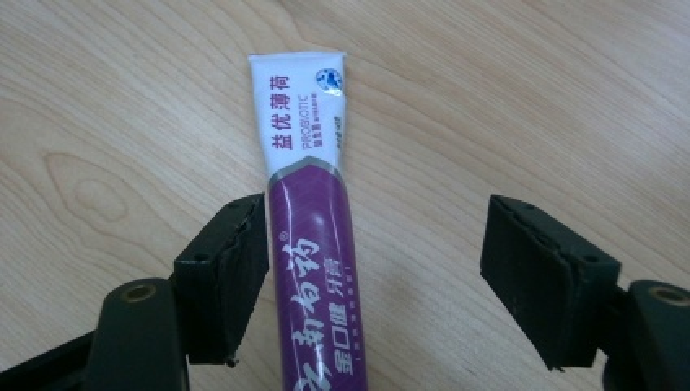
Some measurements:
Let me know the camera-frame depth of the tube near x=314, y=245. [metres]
0.124 m

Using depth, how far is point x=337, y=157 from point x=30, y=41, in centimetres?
16.0 cm

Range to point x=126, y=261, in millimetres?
140 mm

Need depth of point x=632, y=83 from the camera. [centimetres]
19.1 cm

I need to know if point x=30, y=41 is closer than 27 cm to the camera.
Yes

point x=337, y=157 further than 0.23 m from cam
No

